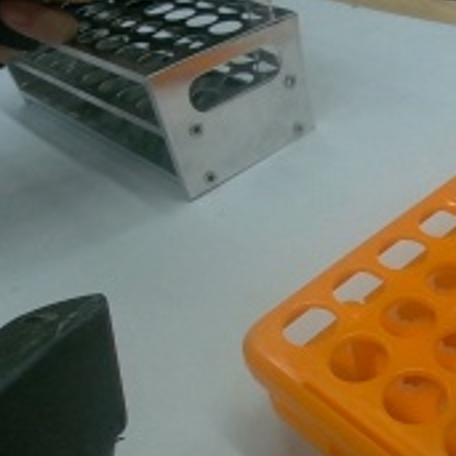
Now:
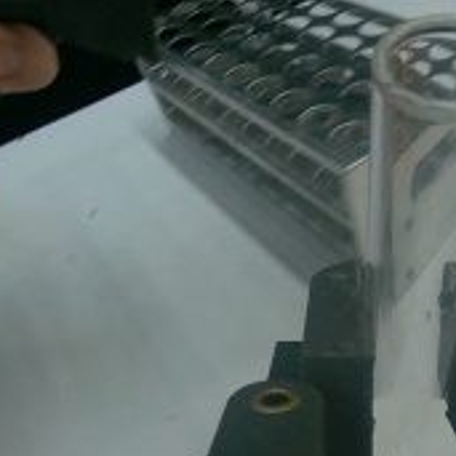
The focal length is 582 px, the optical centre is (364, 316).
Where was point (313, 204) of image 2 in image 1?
[136, 126]
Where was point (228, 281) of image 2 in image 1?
[70, 201]
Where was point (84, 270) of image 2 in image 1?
out of view
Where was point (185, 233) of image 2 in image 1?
[34, 172]
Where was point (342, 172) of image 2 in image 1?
[146, 81]
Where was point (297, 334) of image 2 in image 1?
[126, 229]
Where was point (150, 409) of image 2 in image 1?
out of view
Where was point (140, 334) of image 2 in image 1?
out of view
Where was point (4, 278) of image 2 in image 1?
out of view
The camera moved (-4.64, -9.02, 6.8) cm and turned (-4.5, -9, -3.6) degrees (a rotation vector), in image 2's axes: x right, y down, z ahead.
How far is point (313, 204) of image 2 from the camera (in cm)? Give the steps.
Match in image 1: (136, 126)
Lens distortion: small
Corrected for the turn = (136, 126) rotated by (4.5, 9, 3.6) degrees = (244, 73)
Parallax in y = 73 − 204 = -131 px
Pixels from centre = 73 − 316 = -243 px
Depth = (focal length × move down − pixels from centre × move ahead) / parallax = (582 × (-9.02) − (-243) × 6.8) / (-131) = (-5249.64 − (-1652.4)) / (-131) = -3597.24 / (-131) = 27.5 cm
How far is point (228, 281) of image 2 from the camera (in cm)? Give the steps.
Match in image 1: (70, 201)
Lens distortion: small
Corrected for the turn = (70, 201) rotated by (4.5, 9, 3.6) degrees = (181, 147)
Parallax in y = 147 − 281 = -134 px
Pixels from centre = 147 − 316 = -169 px
Depth = (focal length × move down − pixels from centre × move ahead) / parallax = (582 × (-9.02) − (-169) × 6.8) / (-134) = (-5249.64 − (-1149.2)) / (-134) = -4100.44 / (-134) = 30.6 cm
